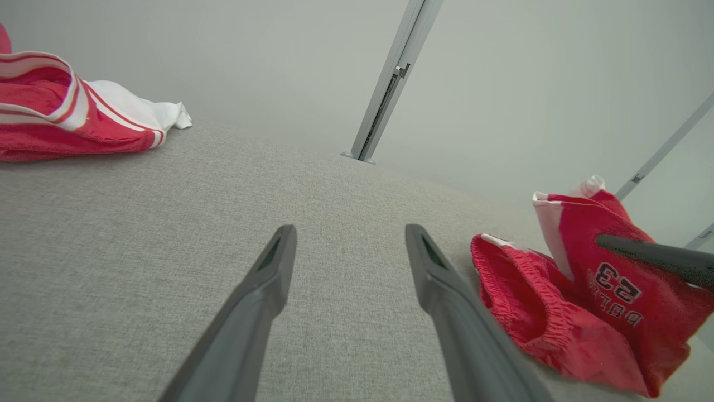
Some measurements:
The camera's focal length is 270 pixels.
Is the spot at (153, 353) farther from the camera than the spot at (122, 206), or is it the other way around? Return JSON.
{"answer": "spot at (122, 206)"}
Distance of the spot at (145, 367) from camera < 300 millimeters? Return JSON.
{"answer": true}
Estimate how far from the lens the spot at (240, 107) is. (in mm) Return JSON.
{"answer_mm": 669}
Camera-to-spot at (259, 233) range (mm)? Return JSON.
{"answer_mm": 222}
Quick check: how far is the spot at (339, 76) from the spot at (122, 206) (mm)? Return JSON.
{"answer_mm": 578}
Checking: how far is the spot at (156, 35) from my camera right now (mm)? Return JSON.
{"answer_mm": 559}
